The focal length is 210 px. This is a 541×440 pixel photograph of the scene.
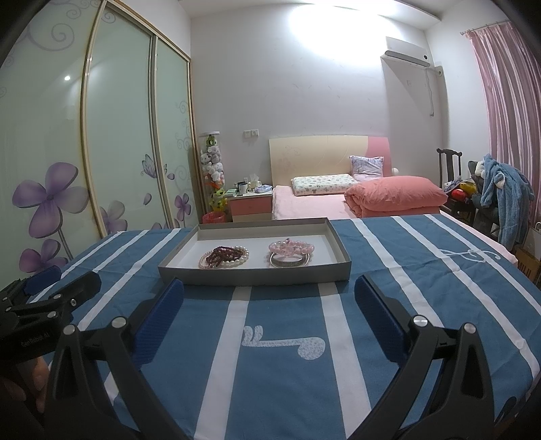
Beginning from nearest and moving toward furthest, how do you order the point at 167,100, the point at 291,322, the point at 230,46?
the point at 291,322, the point at 167,100, the point at 230,46

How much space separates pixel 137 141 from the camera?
4.021 feet

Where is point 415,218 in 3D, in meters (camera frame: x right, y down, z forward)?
(0.430, -0.007, 0.503)

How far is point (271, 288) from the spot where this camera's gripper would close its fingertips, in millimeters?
190

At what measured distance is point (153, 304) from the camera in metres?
0.078

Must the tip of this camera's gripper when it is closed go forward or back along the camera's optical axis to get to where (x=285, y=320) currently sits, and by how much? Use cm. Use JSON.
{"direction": "forward", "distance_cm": 11.3}

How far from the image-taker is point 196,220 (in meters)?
2.262

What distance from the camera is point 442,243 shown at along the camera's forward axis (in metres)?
0.348

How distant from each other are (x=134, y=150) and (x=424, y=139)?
327.7 cm

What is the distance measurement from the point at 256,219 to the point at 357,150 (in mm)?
1405

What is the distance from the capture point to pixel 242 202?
213.8cm

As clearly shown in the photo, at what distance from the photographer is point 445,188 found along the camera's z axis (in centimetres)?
166.7

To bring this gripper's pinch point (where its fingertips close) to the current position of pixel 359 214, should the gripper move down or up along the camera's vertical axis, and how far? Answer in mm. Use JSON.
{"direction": "up", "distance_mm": 81}

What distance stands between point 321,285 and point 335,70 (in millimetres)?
2584

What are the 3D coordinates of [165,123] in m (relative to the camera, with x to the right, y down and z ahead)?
(-0.944, -0.890, 1.574)

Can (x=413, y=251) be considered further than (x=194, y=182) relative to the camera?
No

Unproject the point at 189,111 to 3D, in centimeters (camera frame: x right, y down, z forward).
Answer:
(-93.2, -127.3, 206.6)

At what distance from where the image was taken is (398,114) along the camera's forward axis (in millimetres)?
2033

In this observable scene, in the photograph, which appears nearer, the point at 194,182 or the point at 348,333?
the point at 348,333

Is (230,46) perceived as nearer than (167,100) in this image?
No

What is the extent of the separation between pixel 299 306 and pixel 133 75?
1770 millimetres

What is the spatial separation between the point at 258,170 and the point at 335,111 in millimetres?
1158

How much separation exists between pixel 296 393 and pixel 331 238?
0.325 meters

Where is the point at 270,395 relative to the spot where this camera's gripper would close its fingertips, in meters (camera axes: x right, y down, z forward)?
(0.000, 0.128, 0.016)

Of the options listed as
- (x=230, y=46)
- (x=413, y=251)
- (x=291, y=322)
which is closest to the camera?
(x=291, y=322)

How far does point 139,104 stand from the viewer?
1.175 metres

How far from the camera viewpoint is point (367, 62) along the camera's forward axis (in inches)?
71.94
